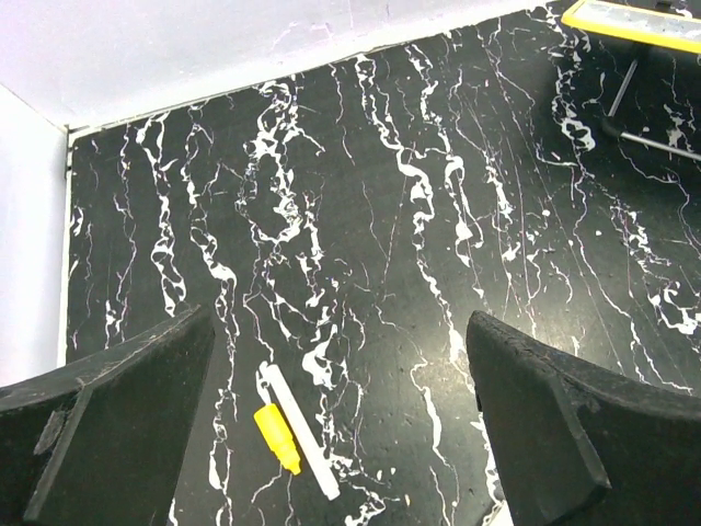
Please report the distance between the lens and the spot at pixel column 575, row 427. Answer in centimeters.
7.9cm
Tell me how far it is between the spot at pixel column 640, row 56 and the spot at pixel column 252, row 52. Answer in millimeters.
426mm
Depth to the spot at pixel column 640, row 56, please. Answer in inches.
17.6in
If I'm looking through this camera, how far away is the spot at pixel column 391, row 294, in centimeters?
40.5cm
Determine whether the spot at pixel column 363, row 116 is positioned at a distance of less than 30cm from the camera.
no
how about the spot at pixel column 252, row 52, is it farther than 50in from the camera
no
